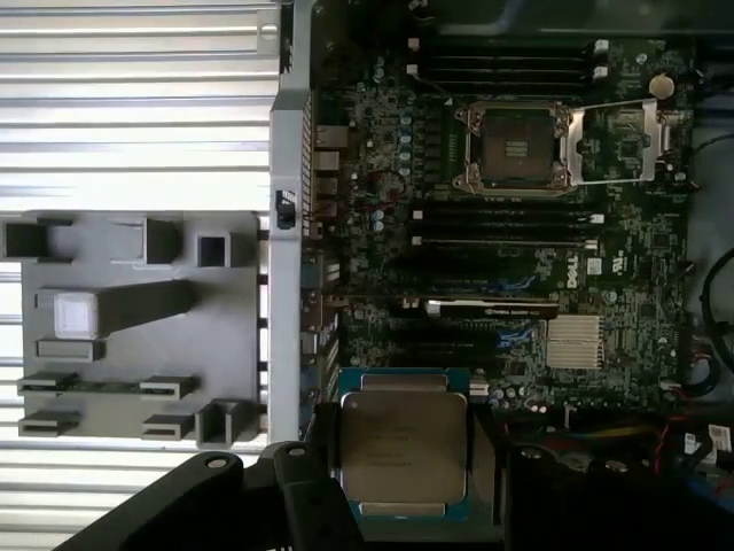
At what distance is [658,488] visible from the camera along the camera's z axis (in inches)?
3.80

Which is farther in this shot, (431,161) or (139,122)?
(139,122)

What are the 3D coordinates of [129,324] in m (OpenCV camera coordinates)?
(-0.164, 0.030, 0.309)

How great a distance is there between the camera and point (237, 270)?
0.403m

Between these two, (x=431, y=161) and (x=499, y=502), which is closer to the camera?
(x=499, y=502)

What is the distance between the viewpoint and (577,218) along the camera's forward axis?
1.213 ft

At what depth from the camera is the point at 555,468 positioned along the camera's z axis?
105 millimetres

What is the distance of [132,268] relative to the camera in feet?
1.330

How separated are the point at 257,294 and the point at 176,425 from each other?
0.132m

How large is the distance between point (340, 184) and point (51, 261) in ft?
0.860

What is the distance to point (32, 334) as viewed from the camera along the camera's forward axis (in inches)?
16.20

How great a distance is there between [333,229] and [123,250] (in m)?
0.195

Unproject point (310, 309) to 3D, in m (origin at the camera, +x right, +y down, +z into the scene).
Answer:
(-0.034, 0.017, 0.270)

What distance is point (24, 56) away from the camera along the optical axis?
40.7 cm

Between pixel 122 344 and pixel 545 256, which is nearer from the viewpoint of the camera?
pixel 545 256

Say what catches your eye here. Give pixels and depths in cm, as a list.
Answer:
- cpu [404,445]: 15.4 cm

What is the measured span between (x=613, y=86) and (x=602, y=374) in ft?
0.783

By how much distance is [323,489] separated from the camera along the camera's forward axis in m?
0.093
